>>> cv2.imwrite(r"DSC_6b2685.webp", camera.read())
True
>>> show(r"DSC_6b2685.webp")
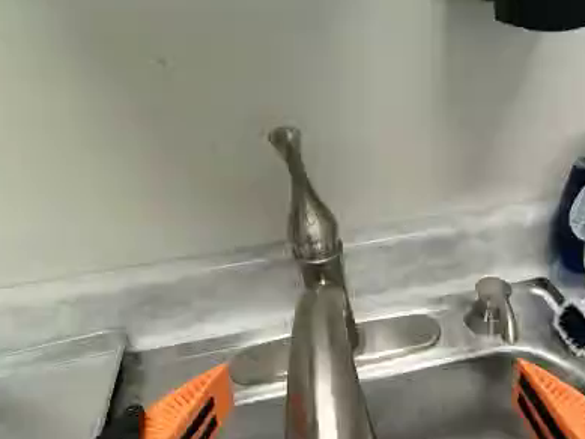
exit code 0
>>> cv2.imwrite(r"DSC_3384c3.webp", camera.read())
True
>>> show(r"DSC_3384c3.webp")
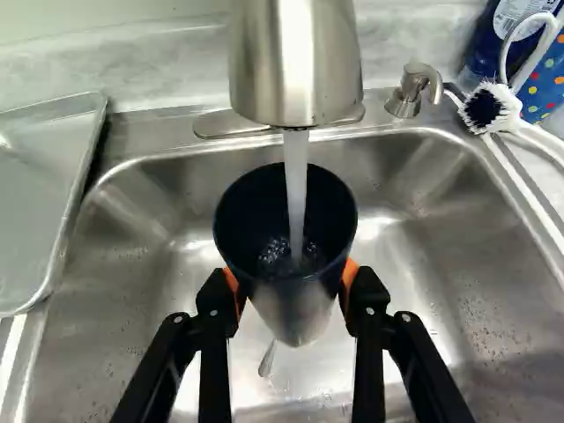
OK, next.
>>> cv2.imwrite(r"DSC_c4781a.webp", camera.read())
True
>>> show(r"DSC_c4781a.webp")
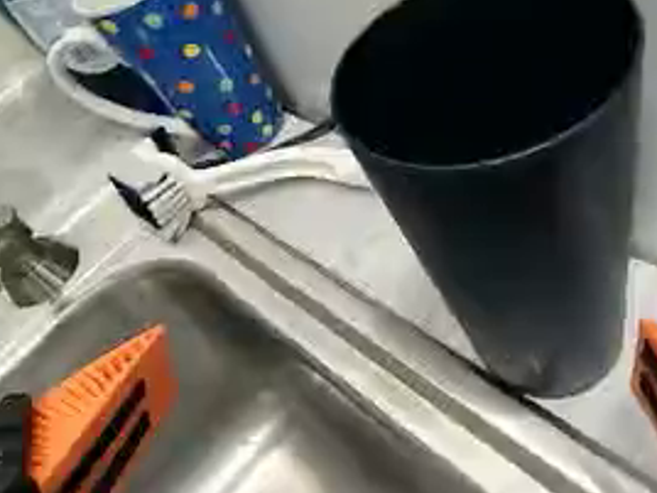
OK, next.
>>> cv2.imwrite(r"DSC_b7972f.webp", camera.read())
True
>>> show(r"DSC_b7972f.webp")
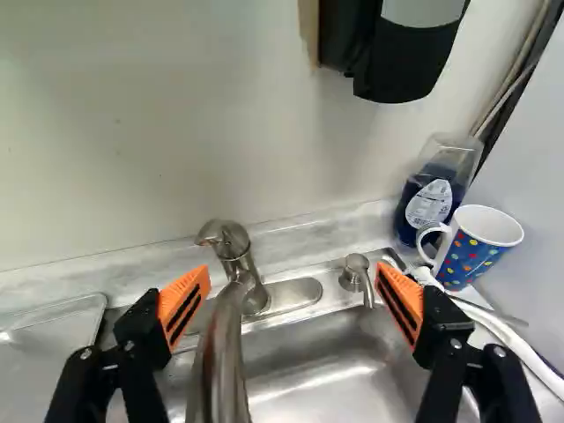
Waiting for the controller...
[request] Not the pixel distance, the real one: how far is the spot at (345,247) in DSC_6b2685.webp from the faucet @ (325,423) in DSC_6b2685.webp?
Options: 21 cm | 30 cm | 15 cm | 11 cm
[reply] 30 cm
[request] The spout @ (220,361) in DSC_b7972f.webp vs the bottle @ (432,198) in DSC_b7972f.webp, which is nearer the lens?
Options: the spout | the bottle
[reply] the spout
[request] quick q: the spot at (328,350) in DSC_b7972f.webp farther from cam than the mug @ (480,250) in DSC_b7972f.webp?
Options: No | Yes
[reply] Yes
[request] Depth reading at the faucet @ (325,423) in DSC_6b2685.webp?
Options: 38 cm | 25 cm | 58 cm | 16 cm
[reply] 16 cm
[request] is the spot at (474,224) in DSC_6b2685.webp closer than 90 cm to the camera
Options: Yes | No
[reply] Yes
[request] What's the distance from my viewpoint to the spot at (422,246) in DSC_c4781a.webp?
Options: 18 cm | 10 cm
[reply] 18 cm
